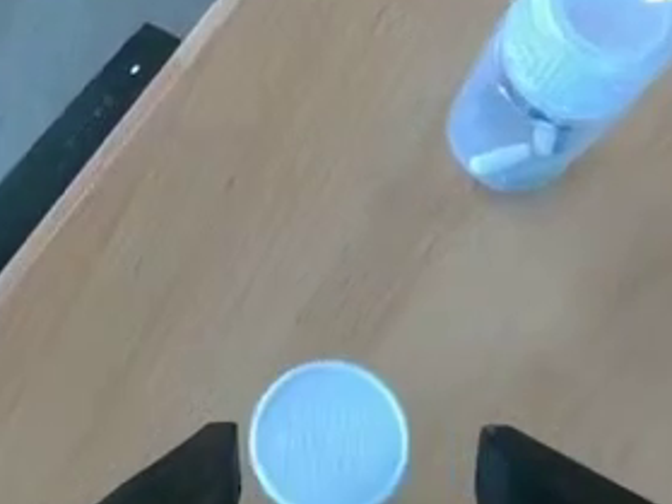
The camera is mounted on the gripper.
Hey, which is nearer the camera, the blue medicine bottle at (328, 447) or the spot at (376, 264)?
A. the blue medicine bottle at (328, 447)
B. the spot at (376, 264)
A.
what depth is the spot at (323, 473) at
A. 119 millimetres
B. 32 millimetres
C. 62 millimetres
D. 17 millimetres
A.
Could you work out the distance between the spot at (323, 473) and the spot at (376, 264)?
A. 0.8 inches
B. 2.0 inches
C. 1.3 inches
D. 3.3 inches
D.
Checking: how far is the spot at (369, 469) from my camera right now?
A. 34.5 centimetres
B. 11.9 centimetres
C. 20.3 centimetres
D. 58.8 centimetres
B.
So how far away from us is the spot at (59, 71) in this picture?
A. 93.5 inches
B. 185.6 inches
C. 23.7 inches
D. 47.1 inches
D.
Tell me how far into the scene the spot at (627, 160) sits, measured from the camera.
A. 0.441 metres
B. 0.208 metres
B.
